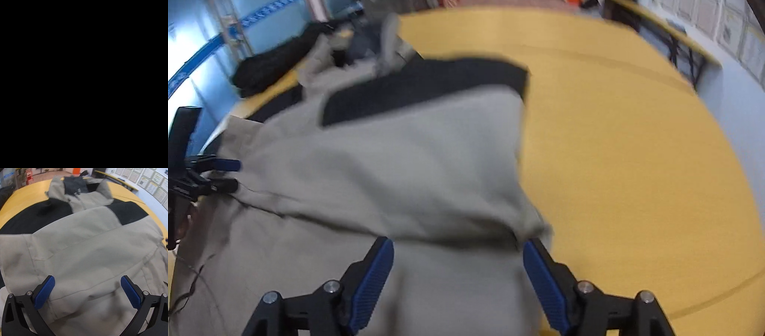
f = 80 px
(1) Compare the spot at (64, 310) with the spot at (78, 234): which one is closer to the camera?
Solution: The spot at (64, 310) sits closer.
(2) Okay, how far behind the spot at (56, 231) does the yellow table at (142, 203) sit in cm? Roughly is fine.
Solution: Roughly 36 cm farther from the camera.
(3) Compute the depth of the spot at (88, 232) in camera coordinates. (in cm) Roughly is fine.
Solution: Somewhere near 15 cm.
(4) How far away from the viewer does the spot at (89, 190) sit in cm? Roughly is fine.
Solution: Close to 25 cm.
(5) Could you estimate how far the spot at (114, 259) is from the camera in cm? Roughly is fine.
Solution: Roughly 13 cm.
(6) distance from camera to the spot at (89, 256) in cm? Roughly is fine.
Solution: The camera is 13 cm from the spot at (89, 256).
(7) Compute the norm of the vector from the yellow table at (142, 203) to the spot at (114, 259). (in cm) Roughly is fine.
Solution: 78 cm or so.
(8) I'd like to know the distance between the spot at (64, 310) and the spot at (88, 232). (in cm) Roughly is fine.
Solution: 14 cm
